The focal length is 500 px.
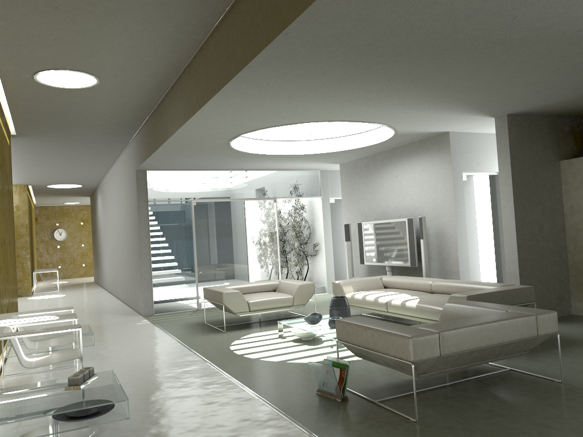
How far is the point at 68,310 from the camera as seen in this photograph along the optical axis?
5.51 m

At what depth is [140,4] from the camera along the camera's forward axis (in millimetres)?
4200

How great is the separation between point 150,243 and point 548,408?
7408 millimetres

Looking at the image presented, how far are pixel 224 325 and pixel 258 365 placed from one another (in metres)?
2.67

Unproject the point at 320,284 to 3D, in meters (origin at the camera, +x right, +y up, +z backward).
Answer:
(0.65, -1.46, -11.23)

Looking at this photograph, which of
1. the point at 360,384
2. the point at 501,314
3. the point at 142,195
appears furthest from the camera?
the point at 142,195

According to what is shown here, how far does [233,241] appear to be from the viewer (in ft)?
33.0

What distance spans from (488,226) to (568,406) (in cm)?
473

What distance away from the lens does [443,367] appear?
366 centimetres

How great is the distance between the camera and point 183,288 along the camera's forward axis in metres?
9.62

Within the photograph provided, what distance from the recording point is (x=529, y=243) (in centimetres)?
658

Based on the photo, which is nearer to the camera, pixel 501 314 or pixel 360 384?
pixel 501 314

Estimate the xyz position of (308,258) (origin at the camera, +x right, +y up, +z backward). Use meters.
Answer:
(0.40, -0.93, -11.70)

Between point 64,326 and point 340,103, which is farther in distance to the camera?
point 340,103

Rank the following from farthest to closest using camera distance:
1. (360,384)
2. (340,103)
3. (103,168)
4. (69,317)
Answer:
1. (103,168)
2. (340,103)
3. (69,317)
4. (360,384)

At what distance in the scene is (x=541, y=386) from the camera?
398 centimetres

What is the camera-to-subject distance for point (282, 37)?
356 cm

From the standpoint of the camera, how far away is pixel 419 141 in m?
8.08

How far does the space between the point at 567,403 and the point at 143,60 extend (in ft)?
16.5

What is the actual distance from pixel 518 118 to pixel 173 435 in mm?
5675

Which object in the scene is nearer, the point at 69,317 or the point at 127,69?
the point at 69,317

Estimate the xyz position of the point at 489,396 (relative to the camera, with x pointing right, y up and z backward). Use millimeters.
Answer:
(1496, -1345, -3806)

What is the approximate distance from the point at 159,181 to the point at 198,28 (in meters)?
5.18
